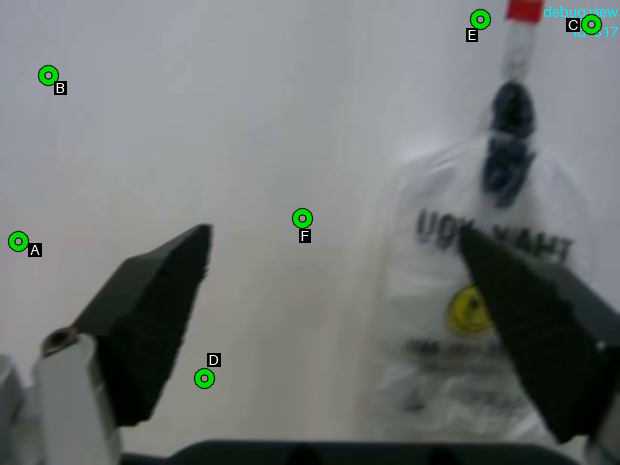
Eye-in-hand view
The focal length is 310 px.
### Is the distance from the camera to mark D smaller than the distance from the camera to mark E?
No

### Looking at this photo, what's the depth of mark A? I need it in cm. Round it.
Maybe 49 cm.

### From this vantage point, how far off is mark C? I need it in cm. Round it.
Somewhere near 45 cm.

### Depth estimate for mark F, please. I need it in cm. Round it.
About 49 cm.

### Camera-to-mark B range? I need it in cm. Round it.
45 cm or so.

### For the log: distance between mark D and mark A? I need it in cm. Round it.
It comes to 34 cm.

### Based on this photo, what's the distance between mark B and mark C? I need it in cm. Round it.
approx 78 cm

